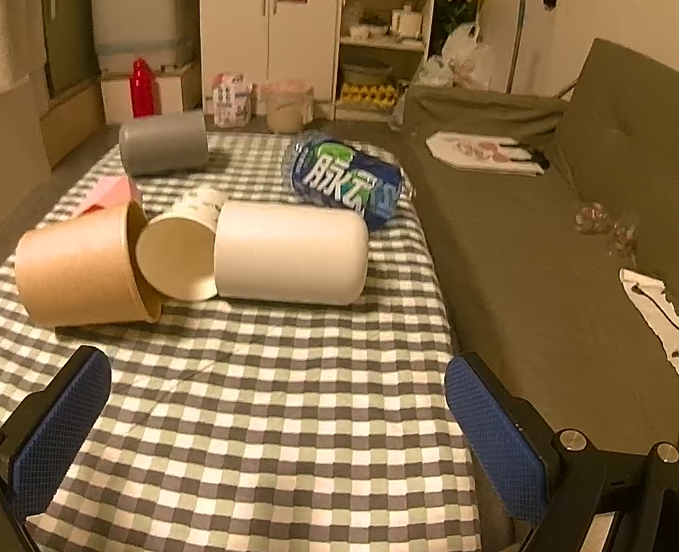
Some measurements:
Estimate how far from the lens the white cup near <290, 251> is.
25.6 cm
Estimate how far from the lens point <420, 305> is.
30.9 cm
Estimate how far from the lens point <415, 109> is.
110.2 cm
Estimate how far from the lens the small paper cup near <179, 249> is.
25.9 cm
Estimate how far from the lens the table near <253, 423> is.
21.9 cm
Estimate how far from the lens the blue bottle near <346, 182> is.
34.8 cm
